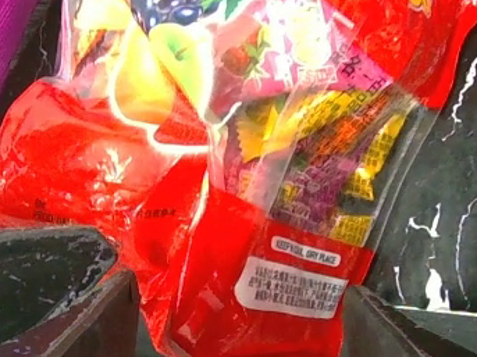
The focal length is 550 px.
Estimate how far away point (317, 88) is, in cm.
13.1
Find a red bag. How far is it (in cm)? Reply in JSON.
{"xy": [251, 63], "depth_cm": 12.8}
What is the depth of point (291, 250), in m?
0.152
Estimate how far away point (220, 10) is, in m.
0.132
